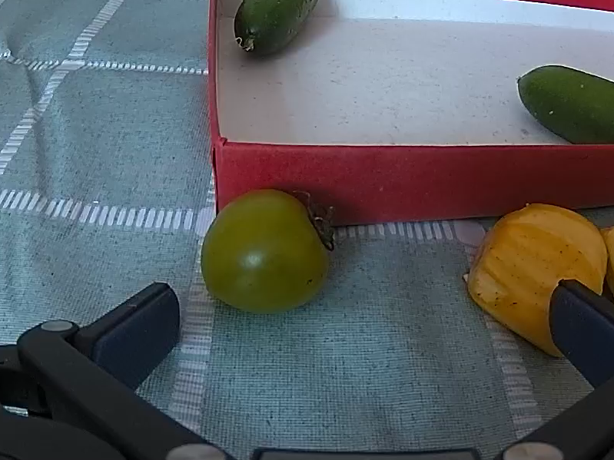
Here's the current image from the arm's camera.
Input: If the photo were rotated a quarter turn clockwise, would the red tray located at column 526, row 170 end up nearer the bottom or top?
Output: bottom
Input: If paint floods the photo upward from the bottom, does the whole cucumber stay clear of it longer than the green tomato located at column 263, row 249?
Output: yes
